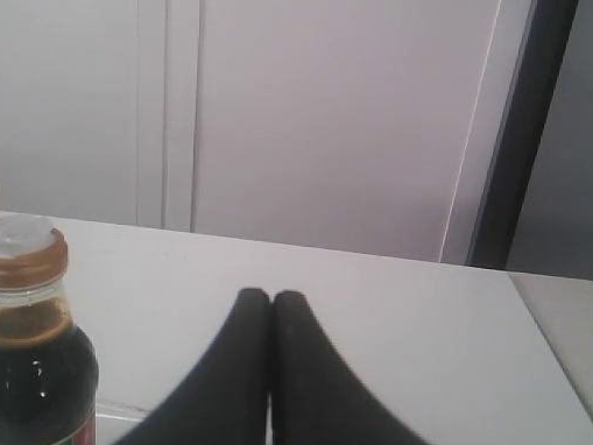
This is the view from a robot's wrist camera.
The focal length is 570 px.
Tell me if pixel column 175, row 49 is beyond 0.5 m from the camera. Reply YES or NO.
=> YES
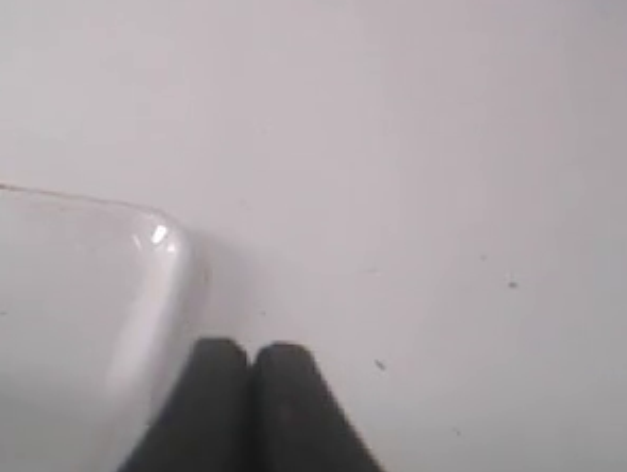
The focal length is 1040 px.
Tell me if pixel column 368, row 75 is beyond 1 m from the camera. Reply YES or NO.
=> NO
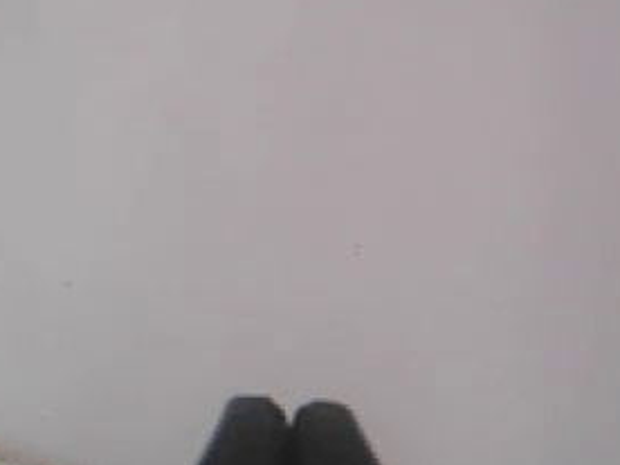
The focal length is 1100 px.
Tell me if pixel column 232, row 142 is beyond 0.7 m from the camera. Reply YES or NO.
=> NO
